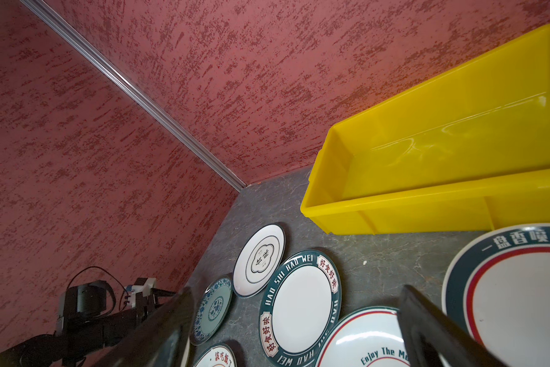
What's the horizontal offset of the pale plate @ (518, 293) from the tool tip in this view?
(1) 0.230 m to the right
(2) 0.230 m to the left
(1) 0.230 m to the right
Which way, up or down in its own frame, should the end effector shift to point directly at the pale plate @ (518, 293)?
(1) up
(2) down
(2) down
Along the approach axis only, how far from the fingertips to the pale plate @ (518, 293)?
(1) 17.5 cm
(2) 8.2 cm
(2) 8.2 cm
